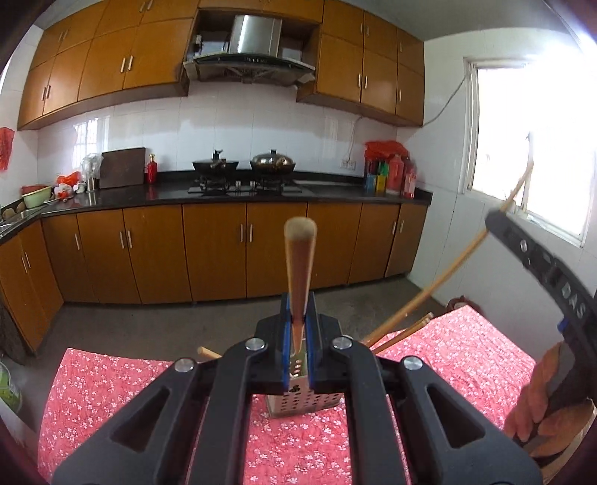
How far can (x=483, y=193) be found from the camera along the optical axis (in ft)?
4.280

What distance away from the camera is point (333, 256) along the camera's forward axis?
1633mm

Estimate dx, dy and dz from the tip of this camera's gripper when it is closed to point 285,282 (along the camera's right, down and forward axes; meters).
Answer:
(-0.084, 0.239, 1.450)

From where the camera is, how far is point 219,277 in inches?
54.93

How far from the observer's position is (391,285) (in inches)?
76.70

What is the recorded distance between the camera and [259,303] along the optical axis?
1.567 metres

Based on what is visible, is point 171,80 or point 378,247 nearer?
point 171,80

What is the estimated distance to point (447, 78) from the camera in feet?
4.174

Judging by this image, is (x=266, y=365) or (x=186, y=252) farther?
(x=186, y=252)

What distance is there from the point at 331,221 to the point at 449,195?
106.1cm

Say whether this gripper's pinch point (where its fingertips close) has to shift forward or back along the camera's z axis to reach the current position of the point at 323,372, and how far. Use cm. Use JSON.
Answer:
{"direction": "back", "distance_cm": 6.1}

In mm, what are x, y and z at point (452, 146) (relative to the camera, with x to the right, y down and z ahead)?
(1277, -801, 1459)

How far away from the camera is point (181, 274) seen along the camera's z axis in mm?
1295

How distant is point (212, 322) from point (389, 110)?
205.2 centimetres

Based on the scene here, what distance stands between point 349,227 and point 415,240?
0.763m

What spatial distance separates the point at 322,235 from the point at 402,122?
1.363 m

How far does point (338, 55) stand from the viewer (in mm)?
1241

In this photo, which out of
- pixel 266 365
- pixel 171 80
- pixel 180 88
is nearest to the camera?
pixel 266 365

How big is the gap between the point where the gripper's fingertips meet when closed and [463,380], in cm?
53.0

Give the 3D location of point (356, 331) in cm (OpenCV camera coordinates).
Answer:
(38.0, 56.7, 136.4)

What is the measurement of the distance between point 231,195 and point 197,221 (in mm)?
247

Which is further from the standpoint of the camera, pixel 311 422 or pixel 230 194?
pixel 230 194

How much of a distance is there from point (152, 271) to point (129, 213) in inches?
15.15

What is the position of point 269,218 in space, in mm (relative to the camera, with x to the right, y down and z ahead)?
(-170, -150, 1358)

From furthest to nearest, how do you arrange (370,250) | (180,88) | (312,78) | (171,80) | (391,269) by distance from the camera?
1. (391,269)
2. (370,250)
3. (312,78)
4. (180,88)
5. (171,80)

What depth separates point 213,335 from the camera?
3.987 ft

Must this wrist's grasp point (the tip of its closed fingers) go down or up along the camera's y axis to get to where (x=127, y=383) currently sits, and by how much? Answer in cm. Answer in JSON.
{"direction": "down", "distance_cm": 23.3}
